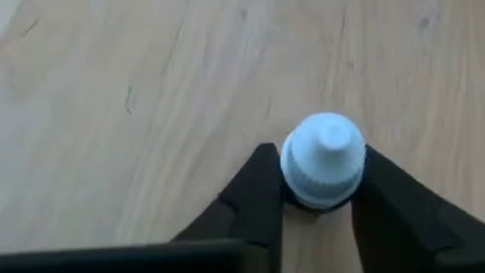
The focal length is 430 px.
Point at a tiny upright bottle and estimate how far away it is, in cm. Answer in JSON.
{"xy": [322, 158], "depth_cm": 8.1}
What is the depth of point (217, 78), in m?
0.127
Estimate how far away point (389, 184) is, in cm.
8.2
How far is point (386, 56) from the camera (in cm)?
14.0
